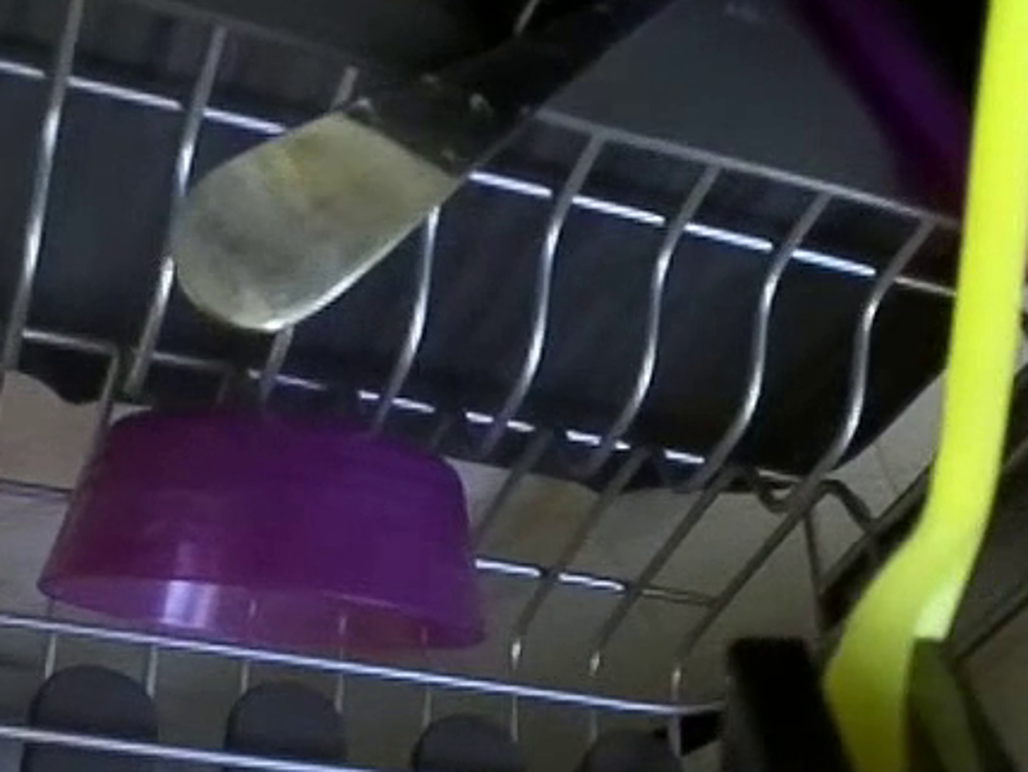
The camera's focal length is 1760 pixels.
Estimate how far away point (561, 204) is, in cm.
43.4
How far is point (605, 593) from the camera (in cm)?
59.1
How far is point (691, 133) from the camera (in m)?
0.275
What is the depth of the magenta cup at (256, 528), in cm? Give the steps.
Actual size ≈ 10.4 cm
Endpoints: (72, 497), (471, 566)
Size in pixels = sqrt((471 - 72)^2 + (566 - 497)^2) = 405 px
Distance from the camera = focal length * actual size / size in pixels = 1760 * 10.4 / 405 = 45.2 cm
